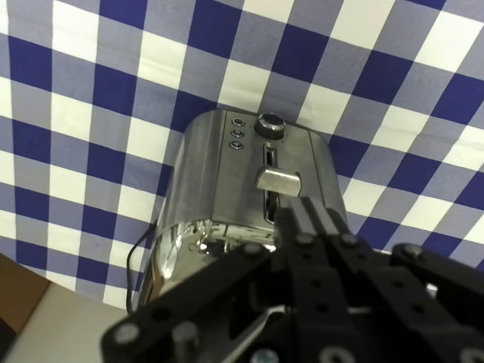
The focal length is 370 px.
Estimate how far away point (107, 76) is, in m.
0.359
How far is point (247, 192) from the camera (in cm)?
26.7
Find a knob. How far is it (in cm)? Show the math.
Pixel: (269, 126)
Endpoints: (255, 124), (284, 128)
Apparent size = sqrt((284 - 255)^2 + (128 - 124)^2) = 29 px
Real size ≈ 2.6 cm
Depth = focal length * real size / apparent size = 370 * 2.6 / 29 = 33.2 cm
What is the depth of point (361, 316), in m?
0.098
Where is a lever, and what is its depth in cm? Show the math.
Pixel: (279, 182)
Endpoints: (257, 176), (301, 186)
Apparent size = sqrt((301 - 257)^2 + (186 - 176)^2) = 45 px
Real size ≈ 3.1 cm
Depth = focal length * real size / apparent size = 370 * 3.1 / 45 = 25.5 cm
